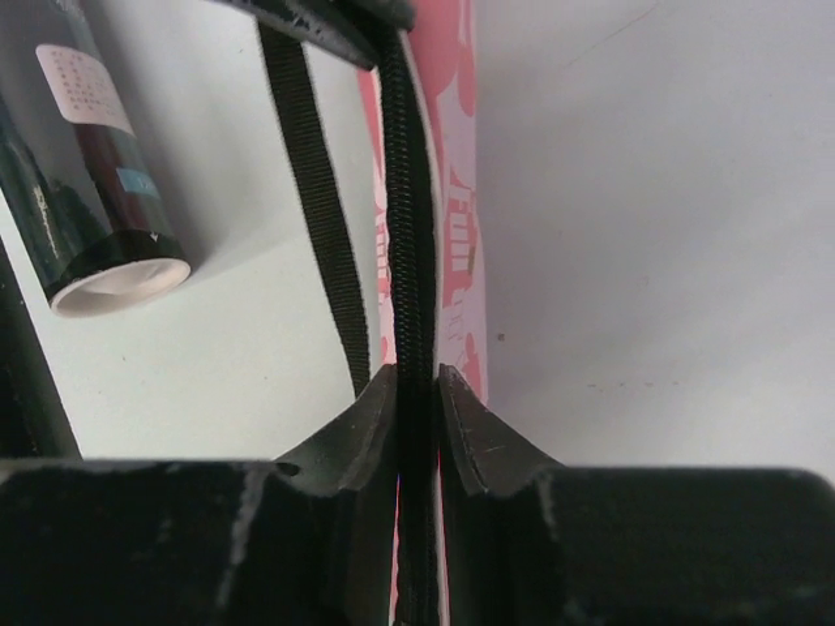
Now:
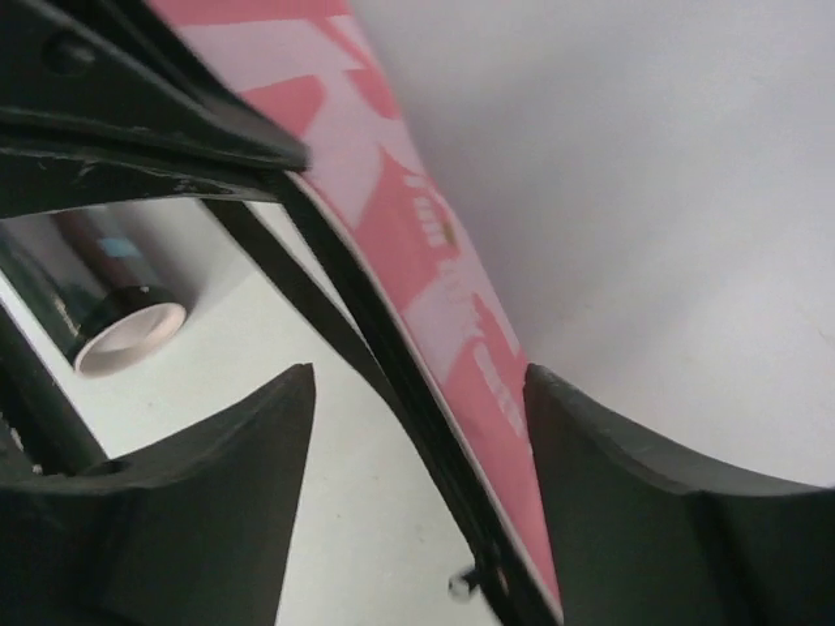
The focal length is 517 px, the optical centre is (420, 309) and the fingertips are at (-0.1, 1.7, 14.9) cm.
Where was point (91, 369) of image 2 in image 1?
[68, 308]
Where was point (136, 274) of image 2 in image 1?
[148, 217]
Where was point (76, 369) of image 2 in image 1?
[52, 305]
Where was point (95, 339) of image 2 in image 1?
[84, 280]
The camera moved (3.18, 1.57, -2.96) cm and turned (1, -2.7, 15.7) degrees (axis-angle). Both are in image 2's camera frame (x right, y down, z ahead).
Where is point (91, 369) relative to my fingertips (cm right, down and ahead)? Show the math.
Same point in image 1: (68, 308)
Lens distortion: small
Corrected for the turn = (68, 308) rotated by (-1, 2.7, -15.7) degrees = (115, 406)
Parallax in y = 406 - 369 = 37 px
Pixels from centre = 406 - 309 = 97 px
Depth = (focal length * move down - pixels from centre * move ahead) / parallax = (517 * 1.57 - 97 * (-2.96)) / 37 = (811.69 - (-287.12)) / 37 = 1098.81 / 37 = 29.7 cm
Right of the camera: about -19.1 cm
Down from the camera: about 3.6 cm
From the fingertips = (right, down, depth) - fingertips = (-19.1, 3.6, 29.7) - (-0.1, 1.7, 14.9) = (-19.0, 1.9, 14.8) cm
Is that point where the fingertips would close? no
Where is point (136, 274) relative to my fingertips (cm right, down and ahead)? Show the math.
Same point in image 1: (148, 217)
Lens distortion: small
Corrected for the turn = (148, 217) rotated by (-1, 2.7, -15.7) degrees = (166, 300)
Parallax in x = 166 - 136 = 30 px
Pixels from centre = 166 - 420 = -254 px
Depth = (focal length * move right - pixels from centre * move ahead) / parallax = (517 * 3.18 - (-254) * (-2.96)) / 30 = (1644.06 - 751.84) / 30 = 892.22 / 30 = 29.7 cm
Right of the camera = (x - centre x) * depth / focal length = (136 - 420) * 29.7 / 517 = -16.3 cm
Down from the camera = (y - centre y) * depth / focal length = (274 - 309) * 29.7 / 517 = -2.0 cm
From the fingertips = (right, down, depth) - fingertips = (-16.3, -2.0, 29.7) - (-0.1, 1.7, 14.9) = (-16.2, -3.7, 14.8) cm
Is that point where the fingertips would close? no
